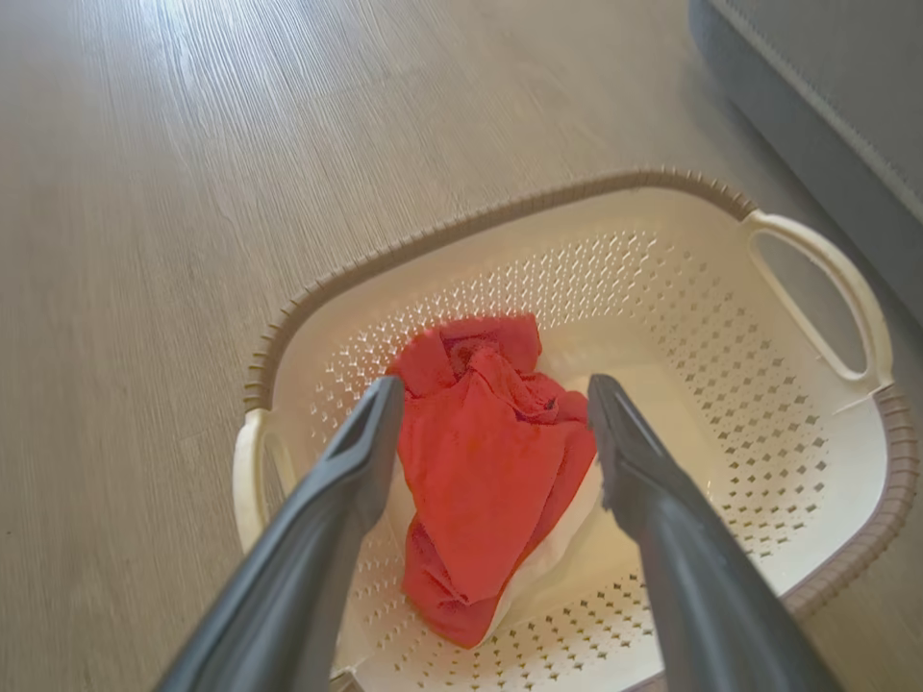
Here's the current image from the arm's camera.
### Is the soft red fabric clothing under 3 inches wide?
No

### If the robot picked up the basket seen at x=621, y=256 and carried it over to the soft red fabric clothing, would it move up or down in the image?
Down

